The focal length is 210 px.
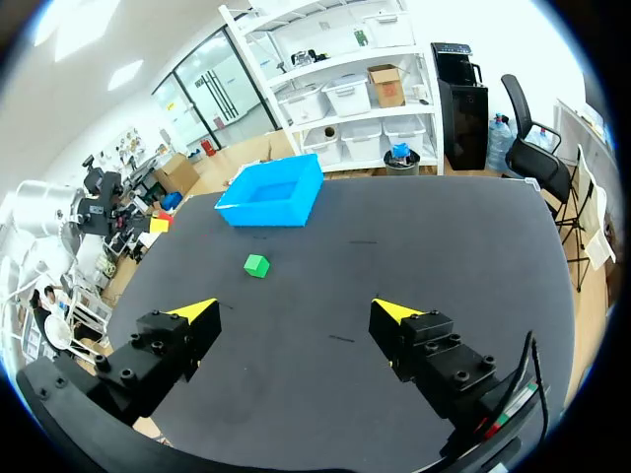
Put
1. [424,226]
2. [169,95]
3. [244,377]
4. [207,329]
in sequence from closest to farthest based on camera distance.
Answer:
1. [207,329]
2. [244,377]
3. [424,226]
4. [169,95]

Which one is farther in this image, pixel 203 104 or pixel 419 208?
pixel 203 104

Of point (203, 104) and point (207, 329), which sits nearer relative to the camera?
point (207, 329)

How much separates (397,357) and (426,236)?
0.902 ft

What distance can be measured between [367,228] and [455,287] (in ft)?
0.600

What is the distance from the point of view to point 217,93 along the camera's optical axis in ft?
10.202

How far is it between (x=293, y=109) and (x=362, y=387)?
1551 millimetres

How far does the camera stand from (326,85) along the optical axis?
3.972 feet

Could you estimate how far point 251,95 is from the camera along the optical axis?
308.1 cm

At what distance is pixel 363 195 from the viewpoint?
0.412 metres

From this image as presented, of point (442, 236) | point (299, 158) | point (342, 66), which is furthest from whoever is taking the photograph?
point (342, 66)

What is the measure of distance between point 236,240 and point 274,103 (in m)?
1.310

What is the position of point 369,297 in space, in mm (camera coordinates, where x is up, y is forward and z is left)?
(-93, 269, -91)

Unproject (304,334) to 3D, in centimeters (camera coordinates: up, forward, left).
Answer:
(-14.7, 26.7, -0.1)

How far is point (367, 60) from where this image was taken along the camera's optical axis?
1182 mm

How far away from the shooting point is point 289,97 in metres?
1.268

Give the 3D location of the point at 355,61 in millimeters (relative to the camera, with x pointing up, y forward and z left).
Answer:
(1345, 1222, -413)

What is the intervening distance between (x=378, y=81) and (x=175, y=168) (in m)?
3.193

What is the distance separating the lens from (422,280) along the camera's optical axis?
25.1cm

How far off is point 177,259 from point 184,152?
493.5 cm

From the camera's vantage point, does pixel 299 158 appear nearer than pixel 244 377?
No

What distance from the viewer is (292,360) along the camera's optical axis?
24.6 cm

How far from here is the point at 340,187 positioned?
0.456 m
